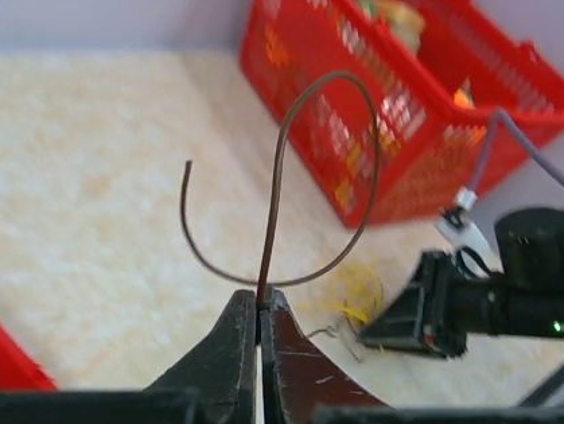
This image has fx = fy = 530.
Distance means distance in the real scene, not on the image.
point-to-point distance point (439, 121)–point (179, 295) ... 32.5 cm
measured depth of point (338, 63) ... 68.0 cm
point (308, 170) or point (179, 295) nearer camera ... Point (179, 295)
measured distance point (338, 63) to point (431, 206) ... 24.9 cm
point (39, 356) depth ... 44.5 cm
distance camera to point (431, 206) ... 77.2 cm
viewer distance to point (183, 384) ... 8.0 cm
